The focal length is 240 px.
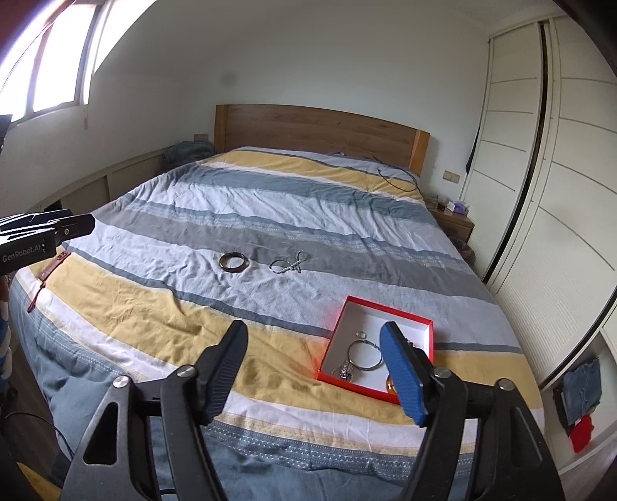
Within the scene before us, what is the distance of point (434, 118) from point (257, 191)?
1615 millimetres

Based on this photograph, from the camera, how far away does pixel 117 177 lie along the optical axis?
4.121 ft

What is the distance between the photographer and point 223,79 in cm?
153.2

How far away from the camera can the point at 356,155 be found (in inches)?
69.61

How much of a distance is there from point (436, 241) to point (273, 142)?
152.2 centimetres

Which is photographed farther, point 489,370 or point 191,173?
point 191,173

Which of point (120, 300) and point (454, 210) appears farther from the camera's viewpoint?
point (454, 210)

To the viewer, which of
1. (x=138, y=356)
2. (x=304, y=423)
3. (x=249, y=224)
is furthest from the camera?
(x=249, y=224)

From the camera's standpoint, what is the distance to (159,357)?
33.7 centimetres

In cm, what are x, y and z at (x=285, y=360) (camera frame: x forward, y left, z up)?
(39.2, 5.1, -17.3)

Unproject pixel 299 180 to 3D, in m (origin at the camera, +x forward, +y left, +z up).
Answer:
(1.348, 0.086, 0.488)

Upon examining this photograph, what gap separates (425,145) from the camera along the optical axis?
1610 mm

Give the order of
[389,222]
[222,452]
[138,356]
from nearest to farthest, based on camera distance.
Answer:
[222,452] → [138,356] → [389,222]

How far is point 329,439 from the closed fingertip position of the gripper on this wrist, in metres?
0.260

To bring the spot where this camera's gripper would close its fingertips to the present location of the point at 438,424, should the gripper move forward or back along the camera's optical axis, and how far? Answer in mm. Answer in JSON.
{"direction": "back", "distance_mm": 78}

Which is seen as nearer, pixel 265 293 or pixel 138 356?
pixel 138 356

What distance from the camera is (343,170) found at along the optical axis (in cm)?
152.0

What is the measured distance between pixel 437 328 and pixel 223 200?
0.920 metres

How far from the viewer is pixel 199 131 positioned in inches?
71.51

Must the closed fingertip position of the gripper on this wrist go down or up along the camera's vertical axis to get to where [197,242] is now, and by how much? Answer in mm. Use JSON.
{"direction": "up", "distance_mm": 99}

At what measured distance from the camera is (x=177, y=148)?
170.6 cm

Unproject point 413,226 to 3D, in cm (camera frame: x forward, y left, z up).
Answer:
(103.0, -46.1, 17.1)

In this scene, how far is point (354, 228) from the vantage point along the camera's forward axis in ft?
2.898

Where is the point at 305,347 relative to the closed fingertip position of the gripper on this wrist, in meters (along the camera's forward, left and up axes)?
(0.297, 0.016, -0.121)

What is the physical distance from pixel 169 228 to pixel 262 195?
0.474 m

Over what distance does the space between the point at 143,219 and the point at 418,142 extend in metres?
1.913

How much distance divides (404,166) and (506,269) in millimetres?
1117
